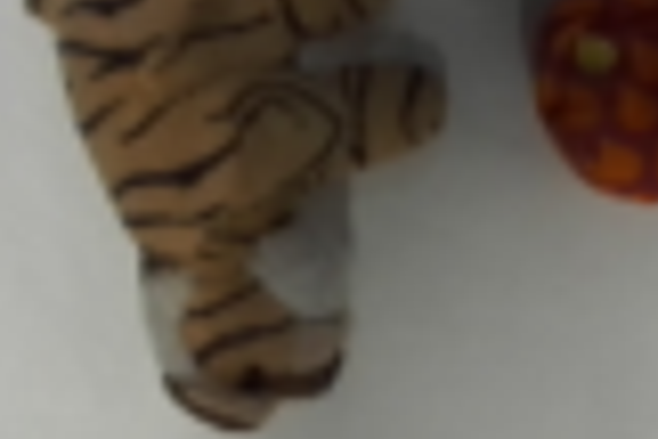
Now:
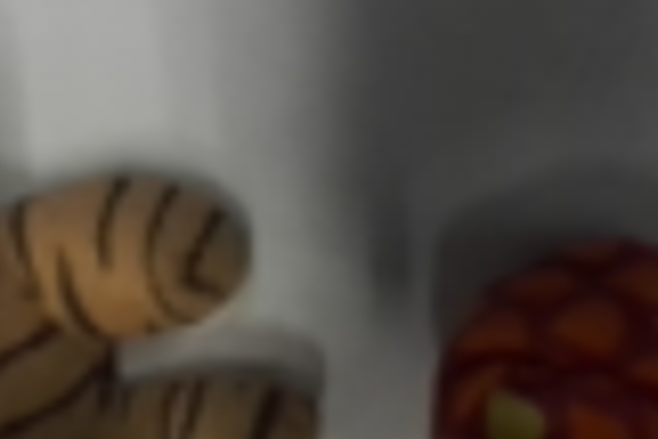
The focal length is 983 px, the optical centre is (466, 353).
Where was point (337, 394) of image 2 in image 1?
[453, 88]
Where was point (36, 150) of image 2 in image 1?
out of view
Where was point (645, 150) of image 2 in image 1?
out of view
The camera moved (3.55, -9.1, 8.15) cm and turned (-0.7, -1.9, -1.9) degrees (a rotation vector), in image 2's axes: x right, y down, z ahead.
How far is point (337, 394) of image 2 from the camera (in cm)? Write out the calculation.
Same point in image 1: (453, 88)
Lens distortion: small
Without the rotation = (453, 88) rotated by (0.7, 1.9, 1.9) degrees = (495, 75)
Shift in y = 75 - 394 = -319 px
Pixels from centre = 75 - 353 = -278 px
Depth = (focal length · move down - pixels from centre · move ahead) / shift = (983 · (-9.1) - (-278) · 8.15) / (-319) = (-8945.3 - (-2265.7)) / (-319) = -6679.6 / (-319) = 20.9 cm
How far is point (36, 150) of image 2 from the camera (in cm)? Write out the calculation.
Same point in image 1: out of view, so can't triangulate
Depth ≈ 19.1 cm
